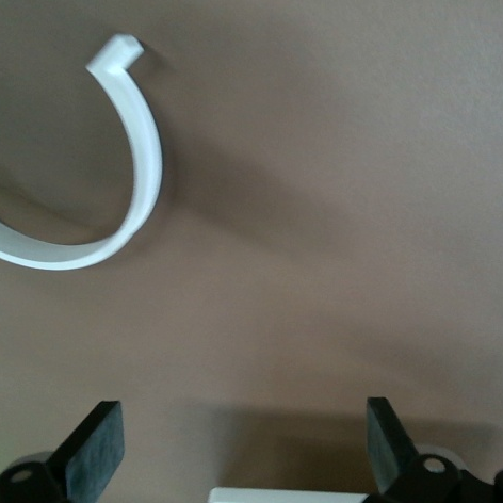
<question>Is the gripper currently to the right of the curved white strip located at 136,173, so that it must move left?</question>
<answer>yes</answer>
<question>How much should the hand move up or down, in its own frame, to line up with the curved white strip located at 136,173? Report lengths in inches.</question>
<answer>4.0 inches up</answer>
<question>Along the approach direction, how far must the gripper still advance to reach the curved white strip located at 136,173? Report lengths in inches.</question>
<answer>4.0 inches</answer>
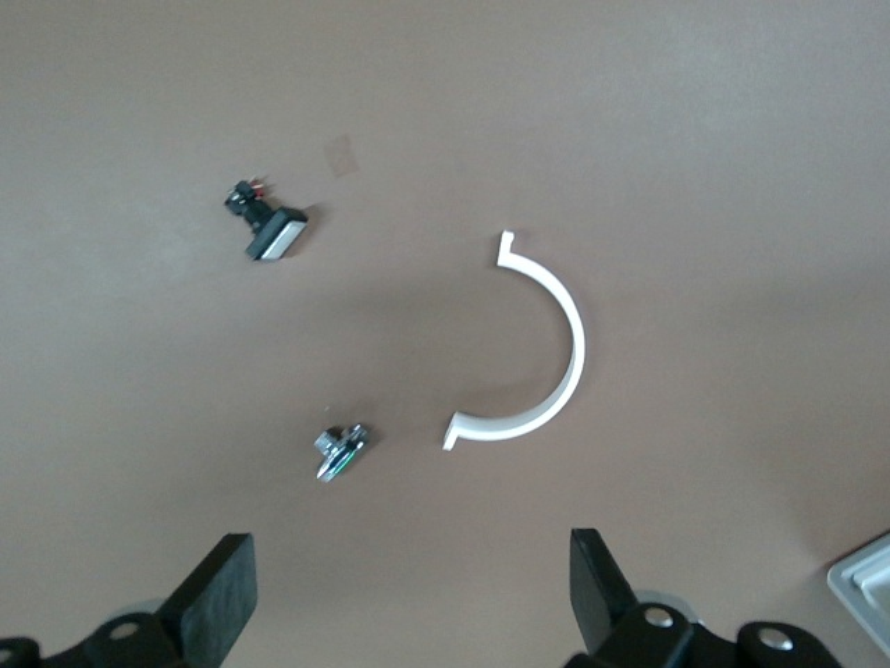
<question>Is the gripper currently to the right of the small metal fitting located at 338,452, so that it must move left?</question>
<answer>yes</answer>
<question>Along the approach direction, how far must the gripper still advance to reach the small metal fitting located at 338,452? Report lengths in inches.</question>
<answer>12.9 inches</answer>
